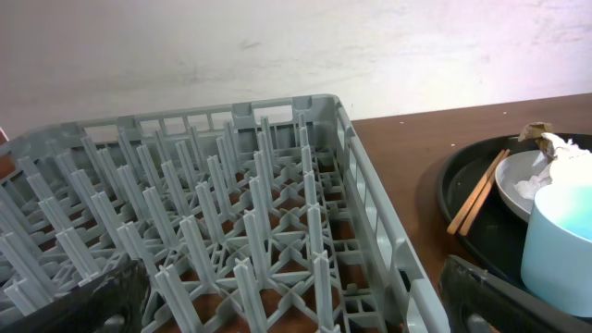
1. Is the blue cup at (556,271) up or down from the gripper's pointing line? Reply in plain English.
You'd move down.
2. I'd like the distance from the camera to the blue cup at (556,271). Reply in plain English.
22.2 cm or so.
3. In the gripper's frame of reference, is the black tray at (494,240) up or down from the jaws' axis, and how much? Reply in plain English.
It's 13.3 cm down in the gripper's frame.
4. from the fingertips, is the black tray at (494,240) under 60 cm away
Yes
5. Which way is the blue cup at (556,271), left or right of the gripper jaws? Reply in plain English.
I'd say right.
